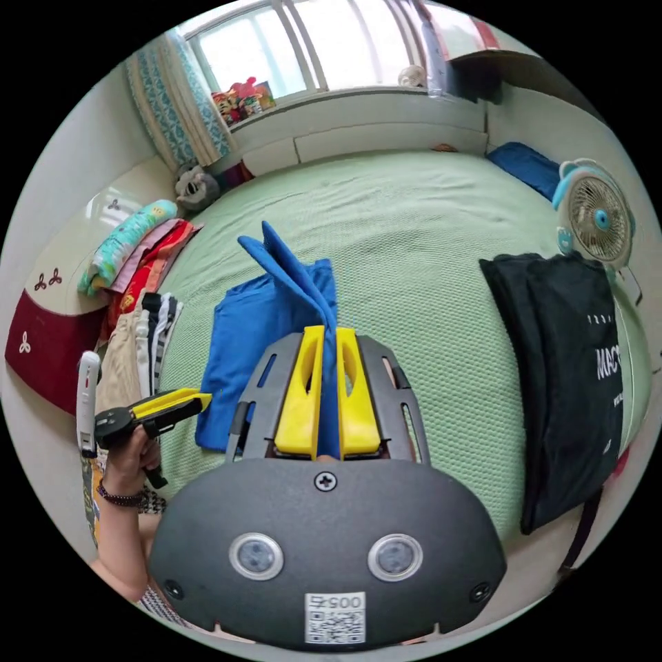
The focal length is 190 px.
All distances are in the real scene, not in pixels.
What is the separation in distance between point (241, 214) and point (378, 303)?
2.254 ft

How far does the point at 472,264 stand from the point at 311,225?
350mm

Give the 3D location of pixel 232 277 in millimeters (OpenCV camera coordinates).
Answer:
(-222, -128, 380)

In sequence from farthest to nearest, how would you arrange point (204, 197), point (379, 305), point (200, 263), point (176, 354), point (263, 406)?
point (204, 197) > point (200, 263) > point (176, 354) > point (379, 305) > point (263, 406)

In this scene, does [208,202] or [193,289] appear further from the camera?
[208,202]

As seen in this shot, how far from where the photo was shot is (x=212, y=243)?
1.788 ft

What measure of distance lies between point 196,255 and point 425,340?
723 millimetres

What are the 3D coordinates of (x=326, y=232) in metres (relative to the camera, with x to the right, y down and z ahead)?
(-0.014, -0.220, 0.379)

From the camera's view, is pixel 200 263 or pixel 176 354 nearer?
pixel 176 354

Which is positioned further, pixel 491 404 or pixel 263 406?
pixel 491 404

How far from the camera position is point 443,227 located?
313 mm

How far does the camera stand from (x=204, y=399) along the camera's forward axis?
8.76 inches

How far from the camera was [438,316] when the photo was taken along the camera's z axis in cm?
22.9

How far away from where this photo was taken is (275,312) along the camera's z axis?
0.286 m

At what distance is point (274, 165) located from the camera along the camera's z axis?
0.904 meters

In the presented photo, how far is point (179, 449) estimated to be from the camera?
0.749 ft

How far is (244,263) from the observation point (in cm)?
39.5

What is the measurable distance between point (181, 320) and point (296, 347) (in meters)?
0.421

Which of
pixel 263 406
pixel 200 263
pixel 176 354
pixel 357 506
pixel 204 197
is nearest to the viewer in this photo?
pixel 357 506

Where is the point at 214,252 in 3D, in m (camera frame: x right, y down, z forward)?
(-0.359, -0.251, 0.490)

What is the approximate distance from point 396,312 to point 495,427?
18.8 cm

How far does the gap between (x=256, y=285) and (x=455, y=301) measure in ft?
1.090

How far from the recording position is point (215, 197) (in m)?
0.894
